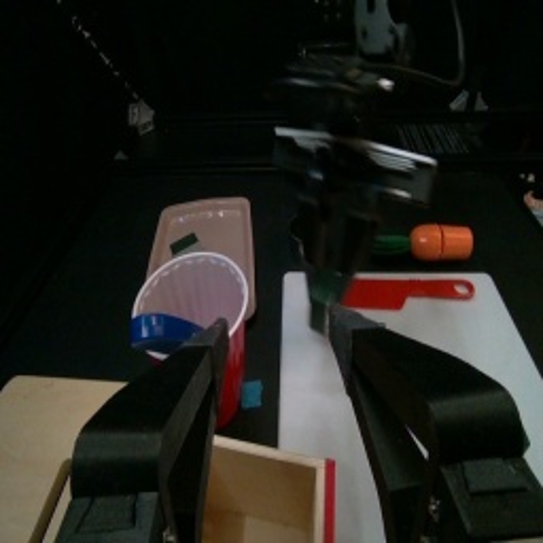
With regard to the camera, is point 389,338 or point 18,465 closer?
point 389,338

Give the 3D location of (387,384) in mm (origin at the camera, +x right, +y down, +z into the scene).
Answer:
(35, 24, 99)

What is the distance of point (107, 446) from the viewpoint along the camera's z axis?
74 millimetres

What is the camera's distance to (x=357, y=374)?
0.415ft

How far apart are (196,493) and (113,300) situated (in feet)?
1.074

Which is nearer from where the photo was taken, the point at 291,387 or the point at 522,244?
the point at 291,387

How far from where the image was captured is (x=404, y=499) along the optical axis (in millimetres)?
100

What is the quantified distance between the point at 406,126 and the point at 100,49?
522 mm

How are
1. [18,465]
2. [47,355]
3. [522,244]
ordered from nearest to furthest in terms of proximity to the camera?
[18,465]
[47,355]
[522,244]

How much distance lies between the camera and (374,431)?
113 mm

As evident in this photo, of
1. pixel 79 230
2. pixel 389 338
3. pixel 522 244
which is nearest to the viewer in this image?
pixel 389 338

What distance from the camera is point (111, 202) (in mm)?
508

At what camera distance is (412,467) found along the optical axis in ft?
0.341

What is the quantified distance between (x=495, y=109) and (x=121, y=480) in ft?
2.349

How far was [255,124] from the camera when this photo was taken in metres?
0.630

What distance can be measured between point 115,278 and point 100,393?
0.743ft

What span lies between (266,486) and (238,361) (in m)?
0.076

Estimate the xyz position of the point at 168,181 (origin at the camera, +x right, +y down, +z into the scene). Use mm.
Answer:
(-169, -118, 535)

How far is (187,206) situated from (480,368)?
0.386 m

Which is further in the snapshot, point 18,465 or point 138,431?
point 18,465

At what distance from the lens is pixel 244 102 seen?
2.083 ft

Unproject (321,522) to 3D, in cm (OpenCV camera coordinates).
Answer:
(2.6, 9.8, 17.3)

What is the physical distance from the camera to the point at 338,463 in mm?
264
